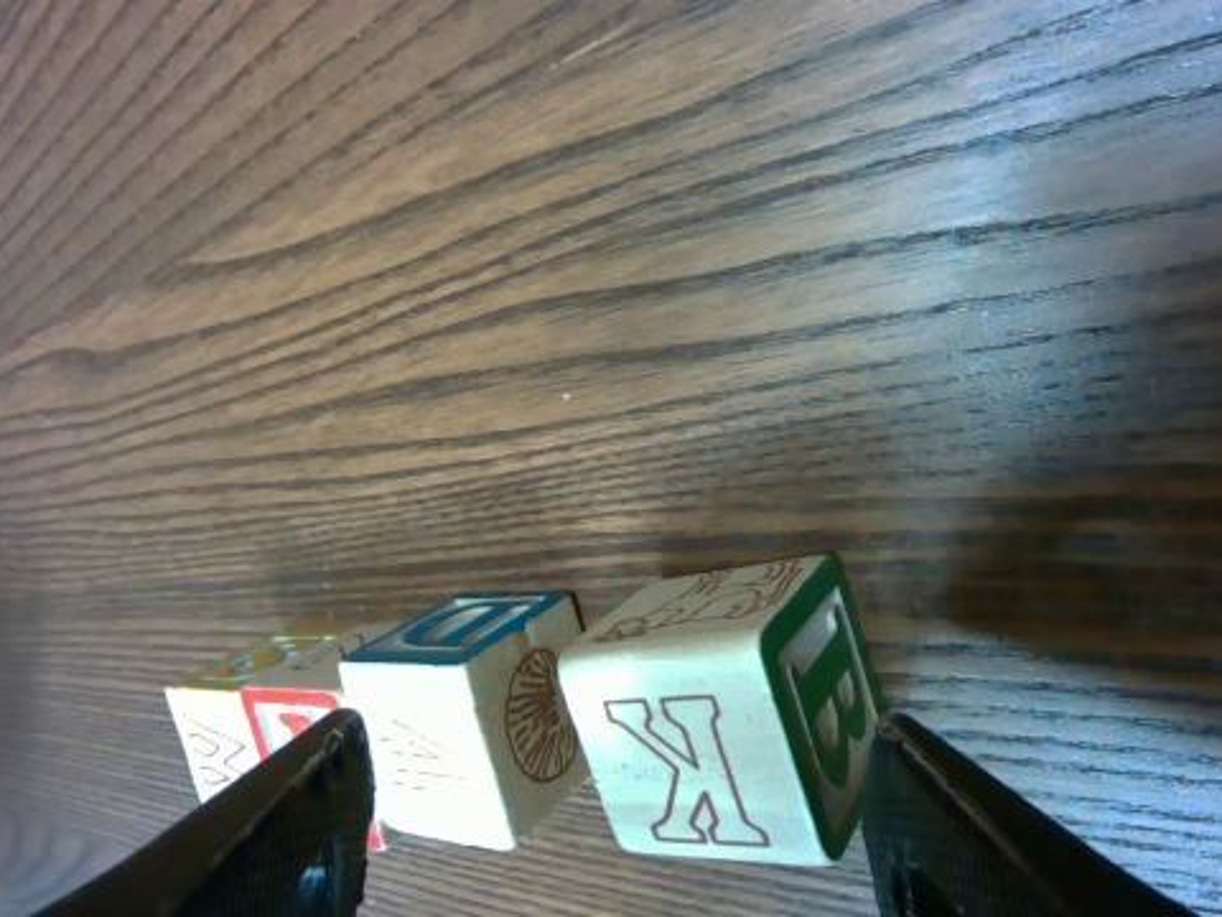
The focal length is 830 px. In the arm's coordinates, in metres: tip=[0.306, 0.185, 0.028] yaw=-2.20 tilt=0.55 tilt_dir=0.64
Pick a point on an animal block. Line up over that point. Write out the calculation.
Animal block: at (719, 676)
Where the gripper would land: (647, 721)
Gap right in the image ≈ 0.009 m
Gap up in the image ≈ 0.009 m
Image right, in the arm's axes = (cos(yaw), sin(yaw)) = (cos(-2.20), sin(-2.20)) = (-0.589, -0.808)
Image up, in the arm's axes = (-sin(yaw), cos(yaw)) = (0.808, -0.589)
Move = gap right × image right + gap up × image up = 0.009 × (-0.589, -0.808) + 0.009 × (0.808, -0.589) = (0.002, -0.013) m
New position = tip + move = (0.306, 0.185) + (0.002, -0.013) = (0.308, 0.172) m
Distance to move = √(0.002² + (-0.013)²) = 0.013 m
Already lined up (within 0.02 m)? 0.013 < 0.02, so yes
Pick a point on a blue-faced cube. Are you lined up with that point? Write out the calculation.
Blue-faced cube: at (454, 678)
Where the gripper would land: (647, 721)
Gap right in the image ≈ -0.034 m
Gap up in the image ≈ -0.005 m, after correcting for the viewing angle (in raw pixels, the point is above the landing spot)
Image right, in the arm's axes = (cos(yaw), sin(yaw)) = (cos(-2.20), sin(-2.20)) = (-0.589, -0.808)
Image up, in the arm's axes = (-sin(yaw), cos(yaw)) = (0.808, -0.589)
Move = gap right × image right + gap up × image up = -0.034 × (-0.589, -0.808) + (-0.005) × (0.808, -0.589) = (0.016, 0.030) m
New position = tip + move = (0.306, 0.185) + (0.016, 0.030) = (0.322, 0.215) m
Distance to move = √(0.016² + 0.030²) = 0.034 m
Lined up (within 0.02 m)? 0.034 ≥ 0.02, so no
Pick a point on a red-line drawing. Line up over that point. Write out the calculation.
Red-line drawing: at (731, 594)
Where the gripper would land: (647, 721)
Gap right in the image ≈ 0.003 m
Gap up in the image ≈ 0.011 m
Image right, in the arm's axes = (cos(yaw), sin(yaw)) = (cos(-2.20), sin(-2.20)) = (-0.589, -0.808)
Image up, in the arm's axes = (-sin(yaw), cos(yaw)) = (0.808, -0.589)
Move = gap right × image right + gap up × image up = 0.003 × (-0.589, -0.808) + 0.011 × (0.808, -0.589) = (0.007, -0.009) m
New position = tip + move = (0.306, 0.185) + (0.007, -0.009) = (0.313, 0.176) m
Distance to move = √(0.007² + (-0.009)²) = 0.011 m
Already lined up (within 0.02 m)? 0.011 < 0.02, so yes
